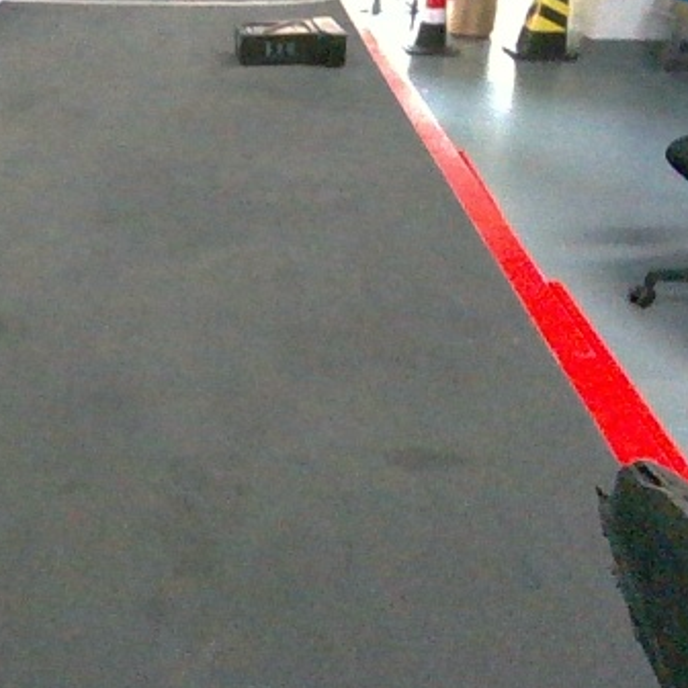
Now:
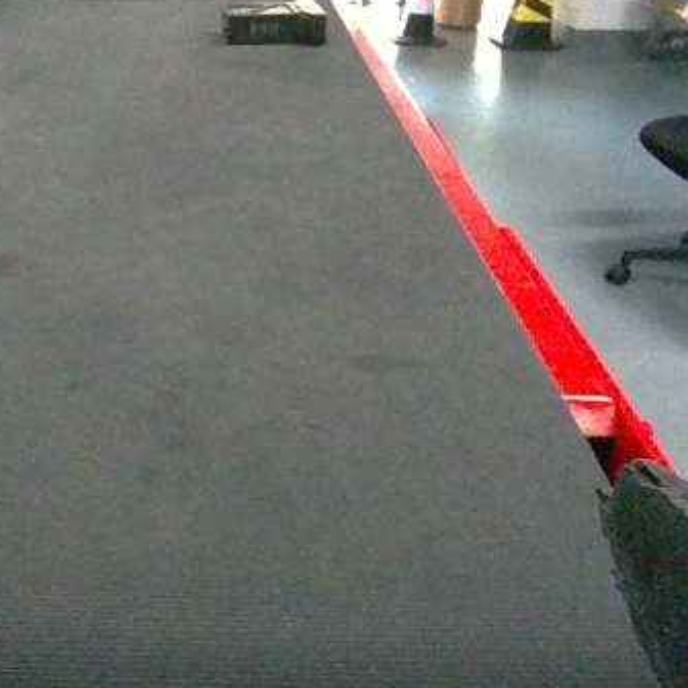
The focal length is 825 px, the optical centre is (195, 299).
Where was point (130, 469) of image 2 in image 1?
[134, 602]
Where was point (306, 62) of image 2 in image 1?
[325, 85]
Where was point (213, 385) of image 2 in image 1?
[232, 487]
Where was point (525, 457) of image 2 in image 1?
[603, 586]
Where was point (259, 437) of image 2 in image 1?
[286, 557]
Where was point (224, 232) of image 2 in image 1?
[240, 287]
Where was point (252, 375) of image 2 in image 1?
[277, 473]
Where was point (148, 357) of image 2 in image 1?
[156, 448]
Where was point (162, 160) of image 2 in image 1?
[172, 199]
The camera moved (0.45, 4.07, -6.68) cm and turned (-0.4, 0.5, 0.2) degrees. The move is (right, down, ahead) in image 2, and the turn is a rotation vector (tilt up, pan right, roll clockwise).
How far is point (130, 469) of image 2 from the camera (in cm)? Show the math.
Match in image 1: (134, 602)
Lens distortion: small
Without the rotation = (134, 602) rotated by (0.4, -0.5, -0.2) degrees = (128, 596)
Shift in y = 596 - 469 = 127 px
Pixels from centre = 596 - 299 = 297 px
Depth = (focal length * move down - pixels from centre * move ahead) / shift = (825 * 4.07 - 297 * (-6.68)) / 127 = (3357.75 - (-1983.96)) / 127 = 5341.71 / 127 = 42.1 cm
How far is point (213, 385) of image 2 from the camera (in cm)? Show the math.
Match in image 1: (232, 487)
Lens distortion: small
Without the rotation = (232, 487) rotated by (0.4, -0.5, -0.2) degrees = (225, 481)
Shift in y = 481 - 385 = 96 px
Pixels from centre = 481 - 299 = 182 px
Depth = (focal length * move down - pixels from centre * move ahead) / shift = (825 * 4.07 - 182 * (-6.68)) / 96 = (3357.75 - (-1215.76)) / 96 = 4573.51 / 96 = 47.6 cm
